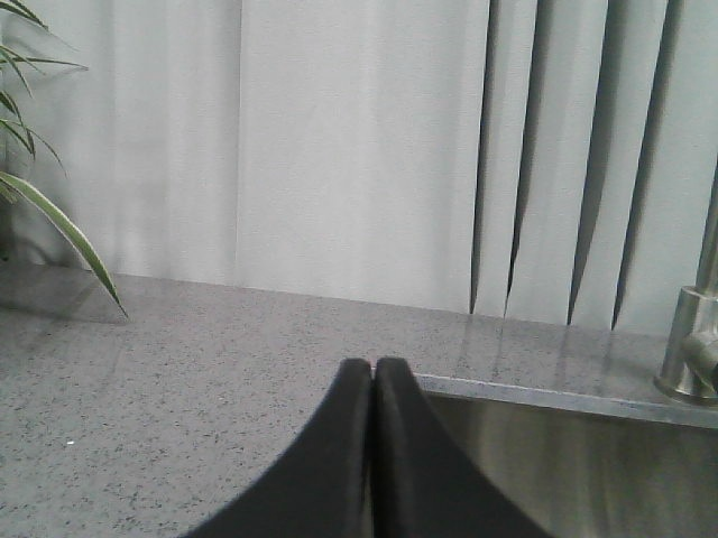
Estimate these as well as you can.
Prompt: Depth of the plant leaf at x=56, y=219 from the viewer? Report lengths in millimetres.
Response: 473

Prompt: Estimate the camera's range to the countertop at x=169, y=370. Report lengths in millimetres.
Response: 449

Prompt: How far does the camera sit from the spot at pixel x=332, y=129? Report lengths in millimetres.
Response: 614

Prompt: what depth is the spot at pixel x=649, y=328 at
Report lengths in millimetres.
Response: 617

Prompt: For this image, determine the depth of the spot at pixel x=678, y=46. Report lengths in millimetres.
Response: 550

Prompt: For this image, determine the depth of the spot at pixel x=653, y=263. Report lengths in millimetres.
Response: 599

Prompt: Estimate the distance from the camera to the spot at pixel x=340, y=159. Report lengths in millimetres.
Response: 622

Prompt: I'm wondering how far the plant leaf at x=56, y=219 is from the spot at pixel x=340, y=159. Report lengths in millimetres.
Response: 291

